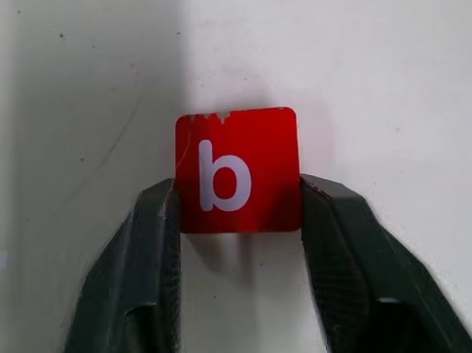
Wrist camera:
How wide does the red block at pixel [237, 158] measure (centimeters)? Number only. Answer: 3.2
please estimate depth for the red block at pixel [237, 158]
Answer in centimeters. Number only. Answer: 10.1
